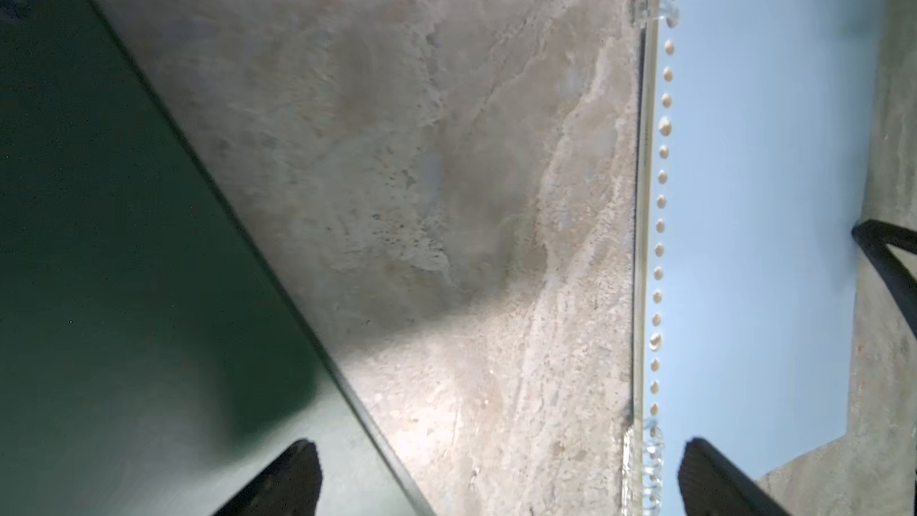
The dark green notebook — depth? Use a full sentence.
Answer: From where the picture was taken, the dark green notebook is about 9.8 centimetres away.
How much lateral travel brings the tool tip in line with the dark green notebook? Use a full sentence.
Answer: Lining my fingers up with the dark green notebook takes a sideways move of 9.0 centimetres to the left.
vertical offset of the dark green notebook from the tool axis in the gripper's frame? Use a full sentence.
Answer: On the wrist cam picture, the dark green notebook is away from where the fingers aim, vertically, by 1.5 centimetres up.
